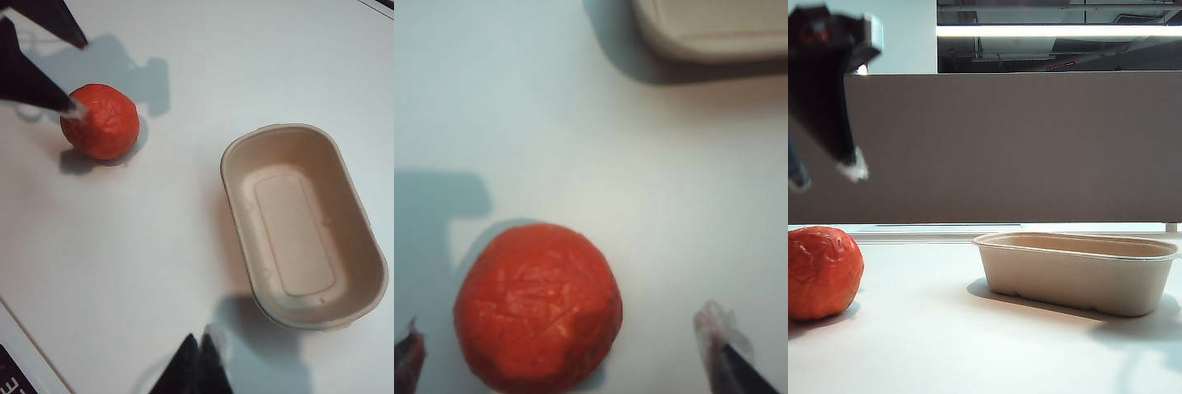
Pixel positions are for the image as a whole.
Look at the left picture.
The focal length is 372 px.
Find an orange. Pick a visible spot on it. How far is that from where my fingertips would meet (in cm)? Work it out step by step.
Where the fingertips would meet: pixel (201, 340), depth ≈ 9.6 cm
Orange: pixel (101, 120), depth ≈ 35.2 cm
Forward = object depth - fingertip depth = 35.2 - 9.6 = 25.6 cm
Right of the fingertips ≈ -11.8 cm
Down from the fingertips ≈ -10.7 cm
Distance = √(forward² + right² + down²) = √(25.6² + (-11.8)² + (-10.7)²) = 30.2 cm
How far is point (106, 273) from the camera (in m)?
0.358
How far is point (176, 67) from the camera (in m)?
0.465
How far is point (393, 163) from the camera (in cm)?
40.2
